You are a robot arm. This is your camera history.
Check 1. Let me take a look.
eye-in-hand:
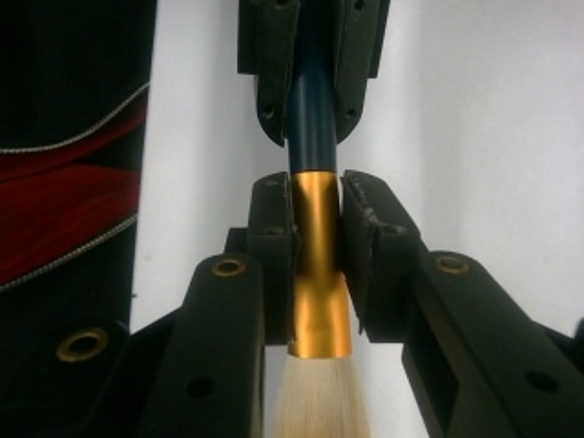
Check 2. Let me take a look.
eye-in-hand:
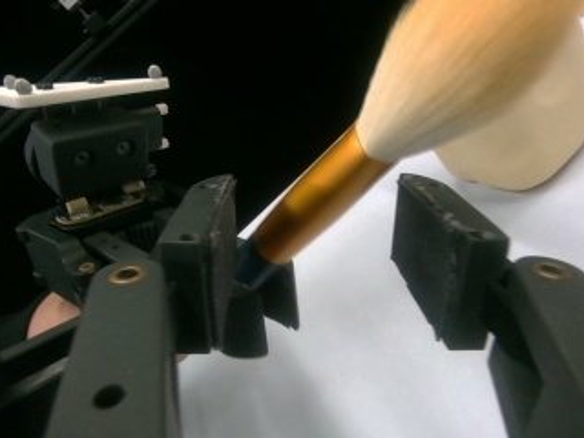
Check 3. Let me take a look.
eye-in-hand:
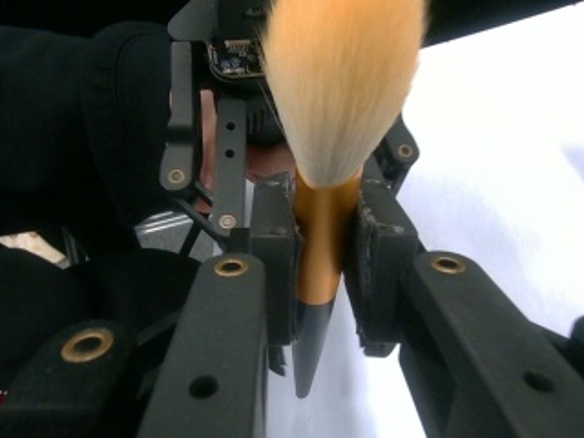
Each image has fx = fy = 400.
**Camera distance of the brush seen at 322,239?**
Approximately 97 mm.

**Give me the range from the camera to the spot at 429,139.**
It's about 326 mm away.

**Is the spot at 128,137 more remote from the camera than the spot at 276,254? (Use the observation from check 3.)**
Yes.

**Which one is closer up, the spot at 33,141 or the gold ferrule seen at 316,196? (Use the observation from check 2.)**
The gold ferrule seen at 316,196 is in front.

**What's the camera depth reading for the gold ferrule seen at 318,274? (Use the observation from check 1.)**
Approximately 90 mm.

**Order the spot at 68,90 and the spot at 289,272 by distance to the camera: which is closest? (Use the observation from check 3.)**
The spot at 289,272 is nearer the lens.

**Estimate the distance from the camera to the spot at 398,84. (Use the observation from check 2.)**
The spot at 398,84 sits about 76 mm away.

